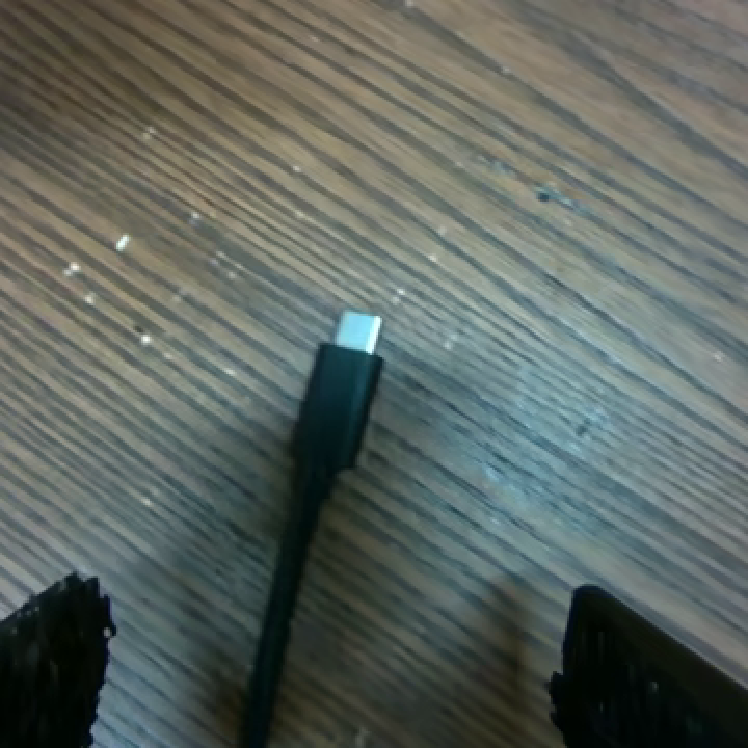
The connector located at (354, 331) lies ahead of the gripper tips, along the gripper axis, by 1.6 in.
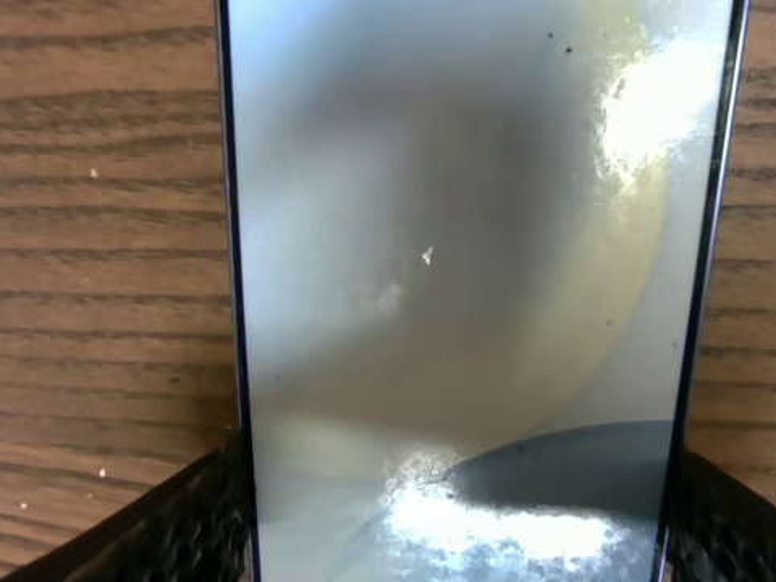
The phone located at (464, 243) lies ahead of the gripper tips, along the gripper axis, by 0.4 in.
